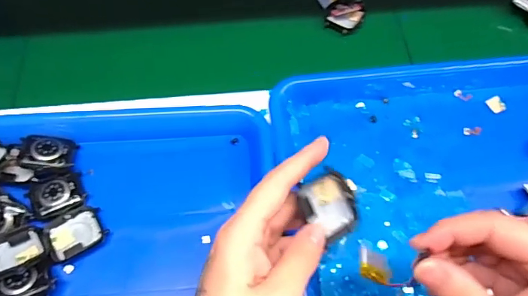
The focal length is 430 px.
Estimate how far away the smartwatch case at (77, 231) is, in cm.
35.1
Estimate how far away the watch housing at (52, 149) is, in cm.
38.0
